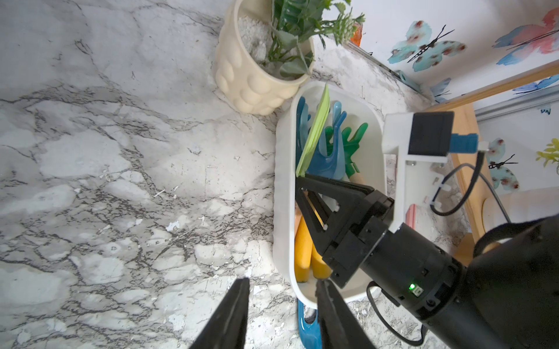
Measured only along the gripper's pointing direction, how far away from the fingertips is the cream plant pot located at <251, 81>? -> Around 14.6 centimeters.
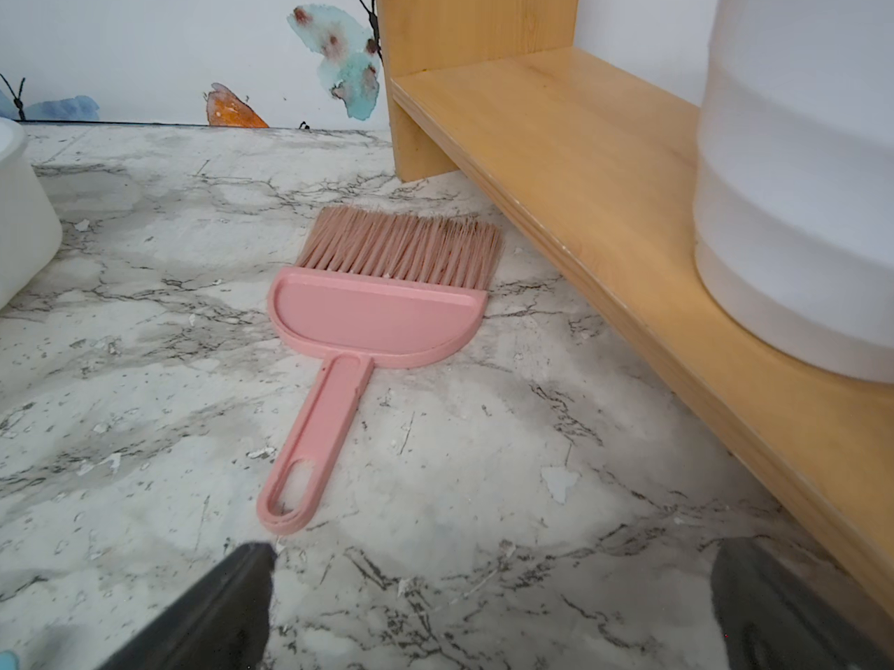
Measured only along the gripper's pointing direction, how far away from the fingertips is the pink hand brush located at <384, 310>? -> Around 16.5 centimeters.
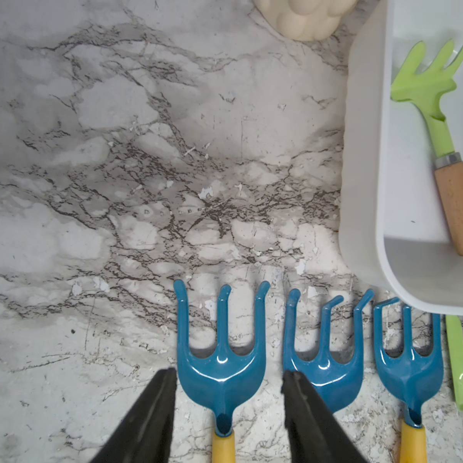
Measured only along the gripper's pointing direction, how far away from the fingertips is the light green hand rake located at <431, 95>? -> Around 20.7 centimeters.
